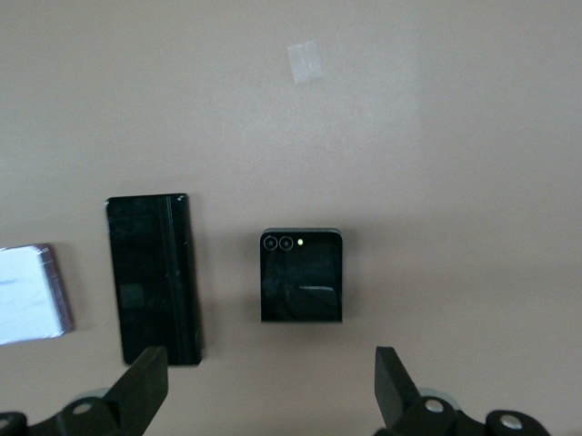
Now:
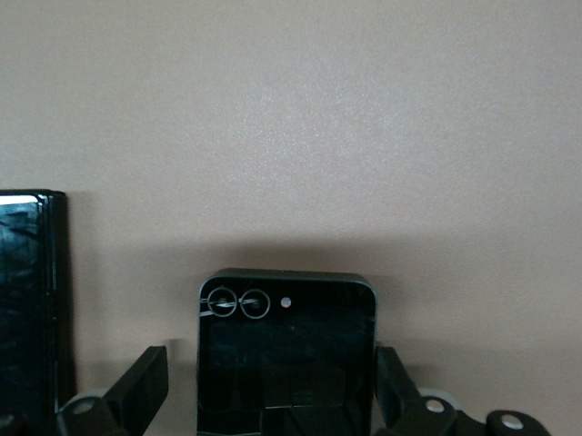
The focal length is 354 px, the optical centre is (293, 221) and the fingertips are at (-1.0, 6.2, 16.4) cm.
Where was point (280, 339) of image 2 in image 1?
[298, 259]
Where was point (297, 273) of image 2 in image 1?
[307, 227]
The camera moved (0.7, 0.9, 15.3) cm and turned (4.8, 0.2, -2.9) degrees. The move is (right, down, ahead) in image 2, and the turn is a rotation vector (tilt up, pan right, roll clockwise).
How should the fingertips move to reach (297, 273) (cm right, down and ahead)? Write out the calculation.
In image 1: (307, 227)
Lens distortion: small, but the point shifts too little to triangulate reliably
Estimated depth ≈ 14.5 cm
Right of the camera = (x - centre x) × depth / focal length = (297 - 293) × 14.5 / 354 = 0.2 cm
Down from the camera = (y - centre y) × depth / focal length = (273 - 221) × 14.5 / 354 = 2.1 cm
Offset = (right, down, depth) - fingertips = (0.2, 2.1, 14.5) - (-1.0, 6.2, 16.4) = (1.2, -4.1, -1.9) cm
Between the fingers? no
